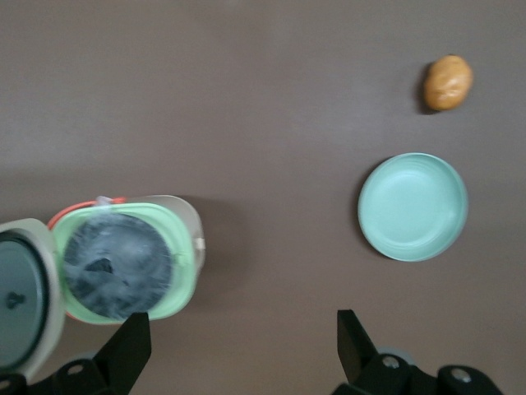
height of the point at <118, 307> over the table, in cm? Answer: ~20.1 cm.
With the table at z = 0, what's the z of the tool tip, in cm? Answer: ~42.8 cm.
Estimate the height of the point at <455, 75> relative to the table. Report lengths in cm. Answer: ~5.3 cm.
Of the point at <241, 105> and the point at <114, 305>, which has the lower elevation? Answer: The point at <241, 105>.
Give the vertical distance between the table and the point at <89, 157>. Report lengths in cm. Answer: ~0.0 cm.
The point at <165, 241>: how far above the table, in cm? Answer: ~18.1 cm.
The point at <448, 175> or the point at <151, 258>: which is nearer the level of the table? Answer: The point at <448, 175>.
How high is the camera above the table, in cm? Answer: ~57.6 cm.
